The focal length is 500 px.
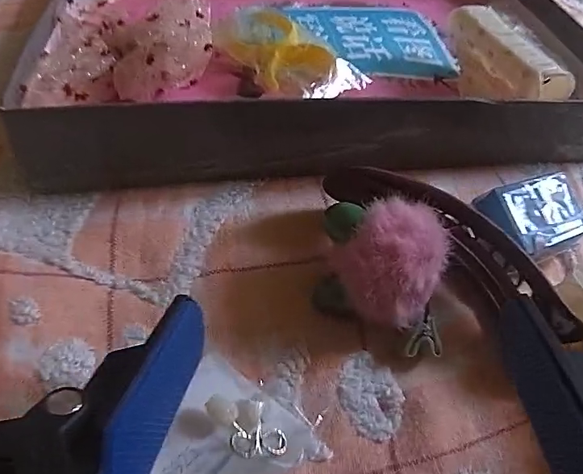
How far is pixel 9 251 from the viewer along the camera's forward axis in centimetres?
15.7

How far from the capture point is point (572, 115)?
19.2 centimetres

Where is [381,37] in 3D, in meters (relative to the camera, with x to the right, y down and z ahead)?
(0.051, -0.115, 0.268)

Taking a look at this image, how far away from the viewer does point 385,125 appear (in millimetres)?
182

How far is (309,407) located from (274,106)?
99 millimetres

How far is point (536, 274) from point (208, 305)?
0.106 metres

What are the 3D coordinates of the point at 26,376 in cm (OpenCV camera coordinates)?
(-8.2, 4.4, 13.3)

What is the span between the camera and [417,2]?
314 mm

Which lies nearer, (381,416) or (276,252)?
(381,416)

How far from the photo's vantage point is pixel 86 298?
0.499ft

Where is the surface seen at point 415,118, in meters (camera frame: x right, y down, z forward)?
(0.047, -0.045, 0.181)

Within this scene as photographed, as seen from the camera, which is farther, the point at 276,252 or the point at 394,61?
the point at 394,61

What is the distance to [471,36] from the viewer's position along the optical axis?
226mm

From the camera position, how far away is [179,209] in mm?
180

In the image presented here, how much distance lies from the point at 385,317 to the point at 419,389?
0.029m

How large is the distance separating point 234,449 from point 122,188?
4.21 inches

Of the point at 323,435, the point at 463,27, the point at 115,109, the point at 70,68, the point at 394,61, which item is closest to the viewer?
the point at 323,435

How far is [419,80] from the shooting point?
24.7 centimetres

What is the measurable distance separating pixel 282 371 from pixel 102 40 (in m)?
0.161

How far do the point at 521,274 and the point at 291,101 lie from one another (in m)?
0.097

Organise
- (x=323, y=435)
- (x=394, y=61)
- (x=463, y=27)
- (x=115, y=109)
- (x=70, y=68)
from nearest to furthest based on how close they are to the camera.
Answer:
(x=323, y=435), (x=115, y=109), (x=70, y=68), (x=463, y=27), (x=394, y=61)

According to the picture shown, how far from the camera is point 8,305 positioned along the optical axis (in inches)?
5.69

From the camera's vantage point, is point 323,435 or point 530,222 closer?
point 323,435
